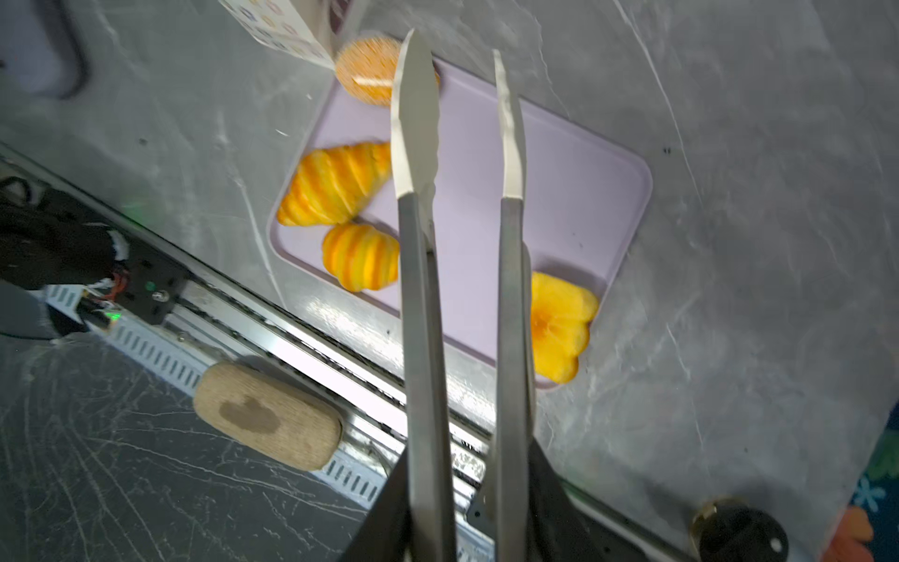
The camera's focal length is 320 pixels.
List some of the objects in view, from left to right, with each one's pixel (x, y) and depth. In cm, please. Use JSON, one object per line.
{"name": "beige oval block", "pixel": [274, 418], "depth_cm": 32.6}
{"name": "yellow croissant", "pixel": [329, 186], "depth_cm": 32.4}
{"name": "yellow croissant", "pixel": [361, 257], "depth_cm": 32.3}
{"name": "round orange bun", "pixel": [365, 68], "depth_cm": 32.3}
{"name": "light purple tray", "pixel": [587, 195], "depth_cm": 36.0}

